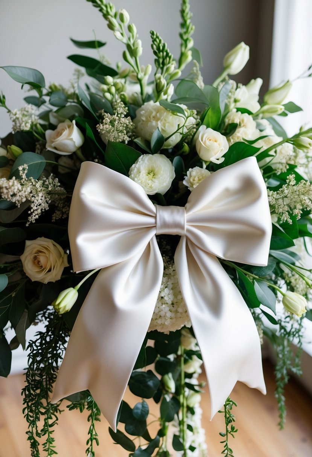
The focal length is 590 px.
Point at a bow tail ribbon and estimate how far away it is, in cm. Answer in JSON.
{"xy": [111, 330], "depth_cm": 86.2}
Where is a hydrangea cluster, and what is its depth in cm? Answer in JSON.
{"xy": [169, 302], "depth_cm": 90.7}
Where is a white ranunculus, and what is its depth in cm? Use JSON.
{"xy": [160, 121], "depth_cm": 95.8}
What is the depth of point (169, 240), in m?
1.004
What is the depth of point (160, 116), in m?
0.962
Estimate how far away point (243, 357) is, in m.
0.906
